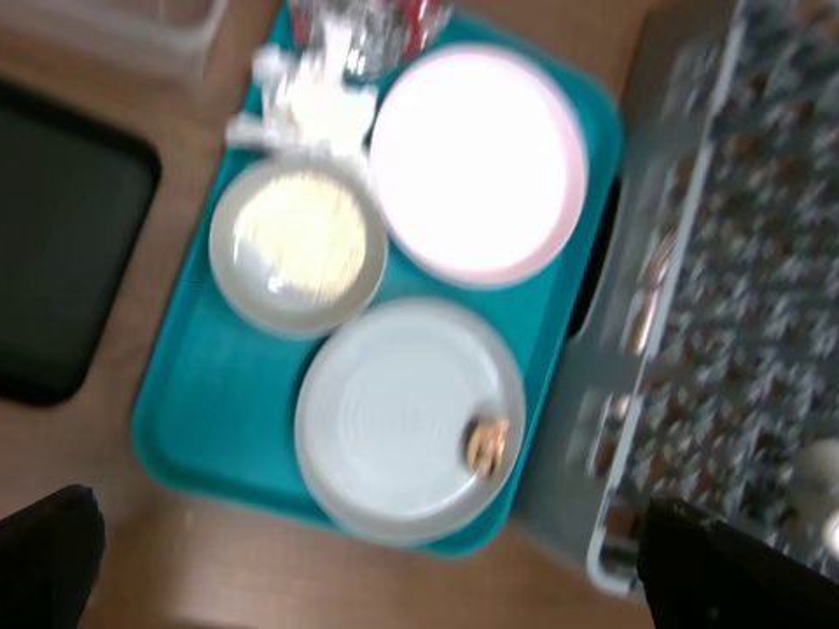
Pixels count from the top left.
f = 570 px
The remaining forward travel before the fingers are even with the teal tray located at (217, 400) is 27 centimetres.
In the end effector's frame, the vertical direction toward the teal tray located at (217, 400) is down.
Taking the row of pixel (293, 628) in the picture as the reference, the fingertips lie above it.
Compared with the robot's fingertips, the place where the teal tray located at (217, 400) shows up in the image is higher.
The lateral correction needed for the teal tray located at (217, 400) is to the left.
